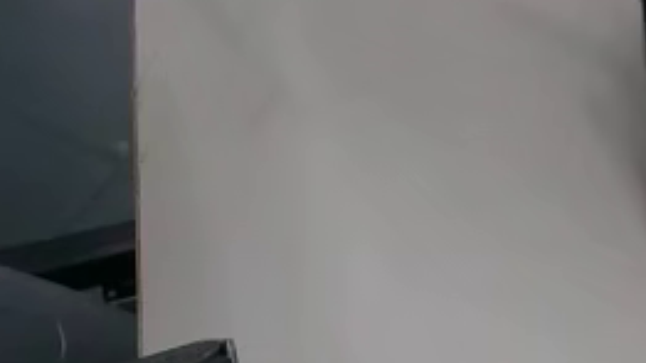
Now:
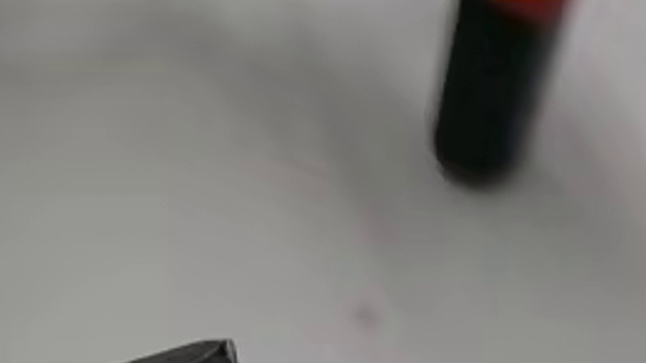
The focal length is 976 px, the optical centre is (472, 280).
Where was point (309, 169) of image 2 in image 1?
[620, 133]
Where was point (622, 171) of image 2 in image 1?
out of view
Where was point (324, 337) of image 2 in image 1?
out of view
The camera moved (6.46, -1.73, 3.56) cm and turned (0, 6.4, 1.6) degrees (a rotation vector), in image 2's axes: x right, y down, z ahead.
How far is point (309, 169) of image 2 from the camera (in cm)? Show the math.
Same point in image 1: (620, 133)
Lens distortion: small
With the camera's turn undone = (620, 133) rotated by (0, -6.4, -1.6) degrees = (506, 132)
Shift in x = 506 - 309 = 197 px
Pixels from centre = 506 - 472 = 34 px
Depth = (focal length * move right - pixels from centre * move ahead) / shift = (976 * 6.46 - 34 * 3.56) / 197 = (6304.96 - 121.04) / 197 = 6183.92 / 197 = 31.4 cm
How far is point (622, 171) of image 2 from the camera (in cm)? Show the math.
Same point in image 1: out of view, so can't triangulate
Estimated depth: about 32.9 cm
